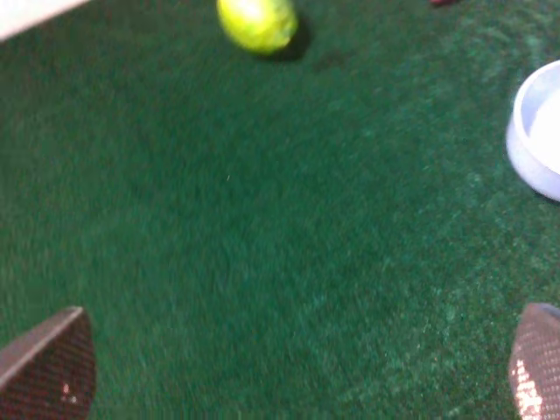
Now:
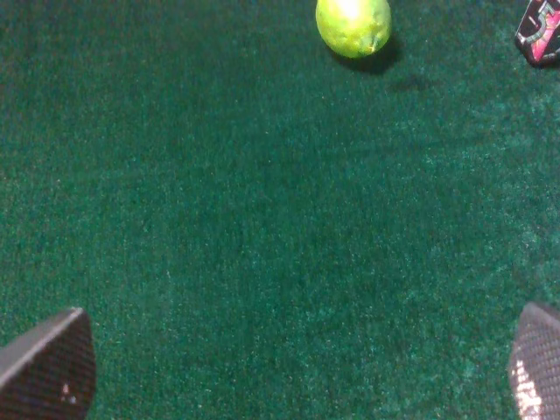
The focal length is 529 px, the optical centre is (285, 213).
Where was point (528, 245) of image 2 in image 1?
[473, 185]
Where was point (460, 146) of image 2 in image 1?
[392, 109]
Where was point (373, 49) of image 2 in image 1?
[287, 40]
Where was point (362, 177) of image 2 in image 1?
[314, 166]
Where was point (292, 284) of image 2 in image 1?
[284, 285]
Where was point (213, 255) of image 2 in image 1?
[208, 281]
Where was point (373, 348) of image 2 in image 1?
[367, 319]
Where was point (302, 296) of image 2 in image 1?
[295, 292]
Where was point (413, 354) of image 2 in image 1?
[402, 314]
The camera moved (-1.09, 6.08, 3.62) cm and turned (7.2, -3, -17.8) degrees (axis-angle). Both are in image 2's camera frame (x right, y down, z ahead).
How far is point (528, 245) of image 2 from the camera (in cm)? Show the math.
Same point in image 1: (473, 185)
Lens distortion: small
With the camera's turn undone = (473, 185) rotated by (-7.2, 3, 17.8) degrees = (495, 316)
Shift in y = 316 - 245 = 71 px
Pixels from centre = 316 - 213 = 103 px
Depth = (focal length * move down - pixels from centre * move ahead) / shift = (529 * 6.08 - 103 * 3.62) / 71 = (3216.32 - 372.86) / 71 = 2843.46 / 71 = 40.0 cm
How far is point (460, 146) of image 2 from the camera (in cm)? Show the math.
Same point in image 1: (392, 109)
Lens distortion: small
With the camera's turn undone = (392, 109) rotated by (-7.2, 3, 17.8) degrees = (436, 217)
Shift in y = 217 - 146 = 71 px
Pixels from centre = 217 - 213 = 4 px
Depth = (focal length * move down - pixels from centre * move ahead) / shift = (529 * 6.08 - 4 * 3.62) / 71 = (3216.32 - 14.48) / 71 = 3201.84 / 71 = 45.1 cm
